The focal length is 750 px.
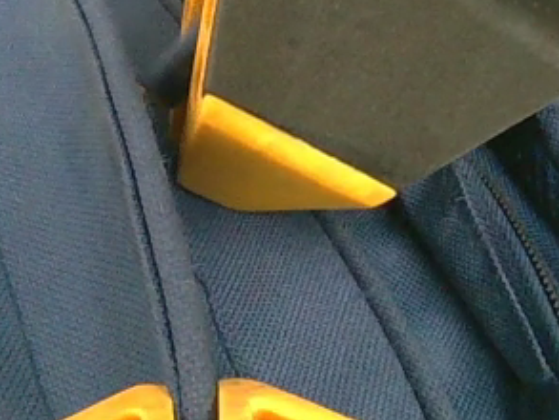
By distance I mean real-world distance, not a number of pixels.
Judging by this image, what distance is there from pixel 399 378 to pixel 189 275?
0.05 m

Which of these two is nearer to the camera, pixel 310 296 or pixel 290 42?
pixel 290 42

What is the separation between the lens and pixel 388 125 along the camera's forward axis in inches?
4.50

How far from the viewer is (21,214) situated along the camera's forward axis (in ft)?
0.42

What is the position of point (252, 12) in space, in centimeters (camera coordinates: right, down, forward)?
(-0.4, -2.7, 10.1)

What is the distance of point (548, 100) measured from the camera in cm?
11.4

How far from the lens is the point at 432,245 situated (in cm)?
15.4

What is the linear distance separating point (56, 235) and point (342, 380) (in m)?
0.06

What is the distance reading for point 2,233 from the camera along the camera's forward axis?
0.425ft

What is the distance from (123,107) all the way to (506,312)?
0.267 ft

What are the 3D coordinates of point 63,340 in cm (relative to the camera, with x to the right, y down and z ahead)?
(-3.5, 2.1, 11.9)

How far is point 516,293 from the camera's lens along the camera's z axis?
147 millimetres

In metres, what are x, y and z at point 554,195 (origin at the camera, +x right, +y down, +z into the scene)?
(0.053, -0.003, 0.152)

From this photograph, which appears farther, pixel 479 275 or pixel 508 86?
pixel 479 275

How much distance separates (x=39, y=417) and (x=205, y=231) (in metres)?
0.04

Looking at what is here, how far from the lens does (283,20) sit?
0.10 m

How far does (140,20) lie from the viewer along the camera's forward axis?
0.17 m

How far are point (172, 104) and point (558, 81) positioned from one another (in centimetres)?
6.8

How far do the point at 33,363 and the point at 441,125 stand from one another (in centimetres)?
7.5

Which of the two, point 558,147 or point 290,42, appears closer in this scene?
point 290,42

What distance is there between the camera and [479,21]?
104 millimetres
